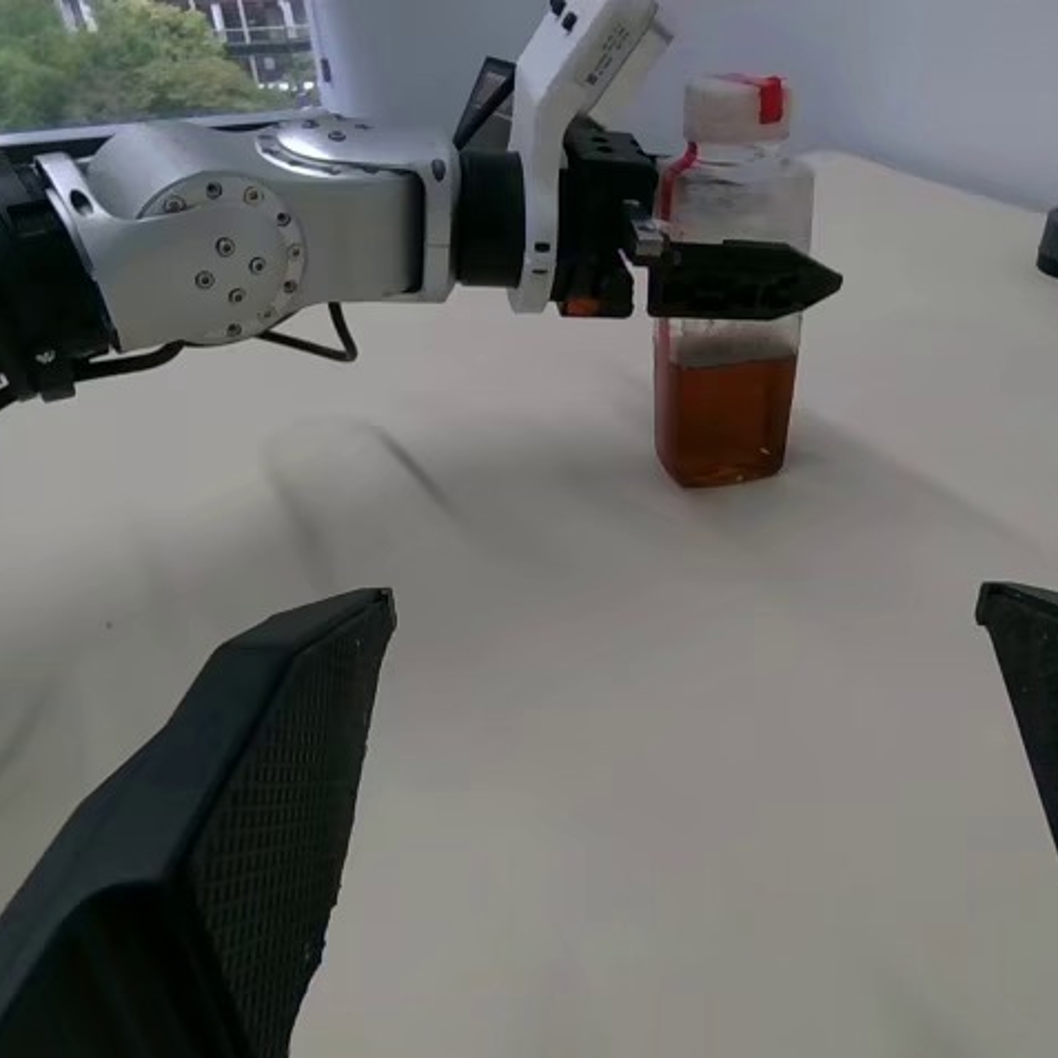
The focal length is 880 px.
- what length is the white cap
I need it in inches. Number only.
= 1.6
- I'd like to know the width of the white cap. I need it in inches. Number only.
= 0.9
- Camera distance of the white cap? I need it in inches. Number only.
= 12.7
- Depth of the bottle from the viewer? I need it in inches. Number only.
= 13.0
